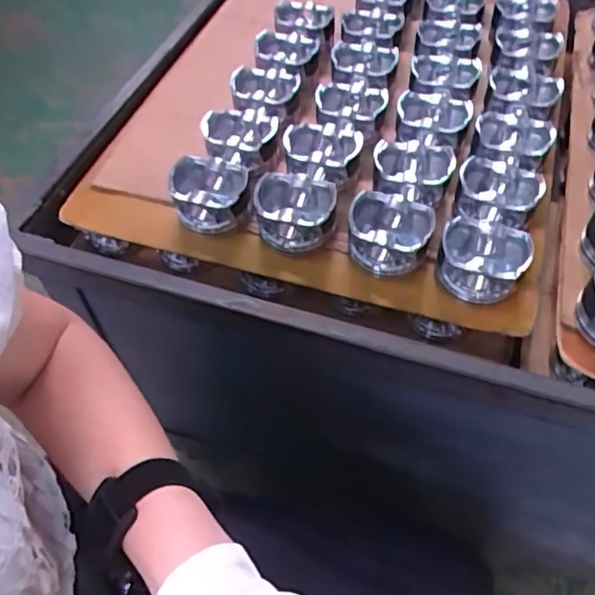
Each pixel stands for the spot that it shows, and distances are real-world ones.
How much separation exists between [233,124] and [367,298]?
0.261 m

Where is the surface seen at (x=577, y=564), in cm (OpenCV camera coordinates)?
(40.2, 38.4, 83.9)

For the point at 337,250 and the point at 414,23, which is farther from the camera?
the point at 414,23

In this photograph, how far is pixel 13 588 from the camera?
0.933 ft

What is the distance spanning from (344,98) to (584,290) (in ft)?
1.113

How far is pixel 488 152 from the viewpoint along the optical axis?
621mm

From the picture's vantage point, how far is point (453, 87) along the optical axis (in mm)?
692

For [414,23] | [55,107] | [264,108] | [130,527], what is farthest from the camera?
[55,107]

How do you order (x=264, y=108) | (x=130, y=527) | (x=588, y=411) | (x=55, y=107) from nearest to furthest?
(x=130, y=527) → (x=588, y=411) → (x=264, y=108) → (x=55, y=107)

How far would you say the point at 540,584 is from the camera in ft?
3.318

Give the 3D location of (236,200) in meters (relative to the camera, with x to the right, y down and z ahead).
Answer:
(-0.061, -0.097, 0.585)

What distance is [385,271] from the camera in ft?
1.895

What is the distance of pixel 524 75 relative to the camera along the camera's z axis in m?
0.696

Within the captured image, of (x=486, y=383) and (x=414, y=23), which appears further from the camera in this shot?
(x=414, y=23)

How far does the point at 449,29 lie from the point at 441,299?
0.395 meters

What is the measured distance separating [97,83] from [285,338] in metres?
1.493

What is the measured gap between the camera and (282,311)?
0.542 m

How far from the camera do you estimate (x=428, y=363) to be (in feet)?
1.682

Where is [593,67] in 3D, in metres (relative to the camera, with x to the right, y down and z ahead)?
(0.387, -0.301, 0.762)

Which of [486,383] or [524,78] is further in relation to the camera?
[524,78]

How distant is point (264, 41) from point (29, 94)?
1331 mm

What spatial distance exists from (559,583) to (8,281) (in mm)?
1137

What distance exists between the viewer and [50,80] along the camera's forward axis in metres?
1.767
